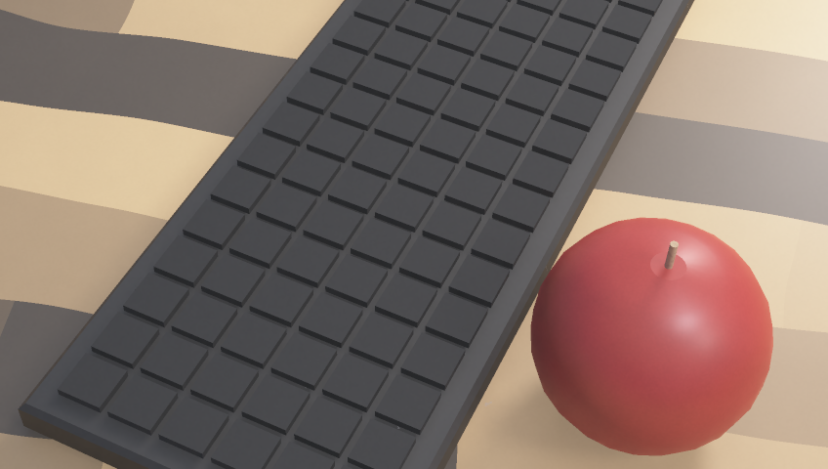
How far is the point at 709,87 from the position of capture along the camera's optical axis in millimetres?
569

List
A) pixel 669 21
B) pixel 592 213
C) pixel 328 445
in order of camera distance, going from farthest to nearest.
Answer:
pixel 669 21 → pixel 592 213 → pixel 328 445

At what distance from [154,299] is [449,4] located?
188mm

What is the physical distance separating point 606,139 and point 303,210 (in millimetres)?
121

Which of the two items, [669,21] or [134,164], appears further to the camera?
[669,21]

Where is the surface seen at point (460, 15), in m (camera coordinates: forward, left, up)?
(0.570, -0.019, 0.090)

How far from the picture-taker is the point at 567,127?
528mm

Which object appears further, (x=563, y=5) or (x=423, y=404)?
(x=563, y=5)

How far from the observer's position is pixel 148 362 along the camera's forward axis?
0.45 m

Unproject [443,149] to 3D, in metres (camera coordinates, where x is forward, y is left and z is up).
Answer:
(0.518, -0.011, 0.032)

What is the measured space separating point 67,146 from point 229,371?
5.50 inches

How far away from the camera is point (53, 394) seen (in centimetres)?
44.6

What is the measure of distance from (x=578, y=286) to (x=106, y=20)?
268mm

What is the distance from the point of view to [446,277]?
48.1cm

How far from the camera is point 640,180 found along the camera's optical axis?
53.4cm

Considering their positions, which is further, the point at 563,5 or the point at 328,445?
the point at 563,5

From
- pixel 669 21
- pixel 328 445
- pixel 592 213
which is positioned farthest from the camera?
pixel 669 21

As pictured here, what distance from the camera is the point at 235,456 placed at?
1.408 feet

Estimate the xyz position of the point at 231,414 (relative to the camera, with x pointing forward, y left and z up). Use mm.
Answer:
(443, 58, -58)

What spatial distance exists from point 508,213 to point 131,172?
5.77 inches

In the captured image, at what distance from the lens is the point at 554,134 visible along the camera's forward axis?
525 millimetres

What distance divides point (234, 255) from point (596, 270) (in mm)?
136

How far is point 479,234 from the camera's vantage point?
491 millimetres
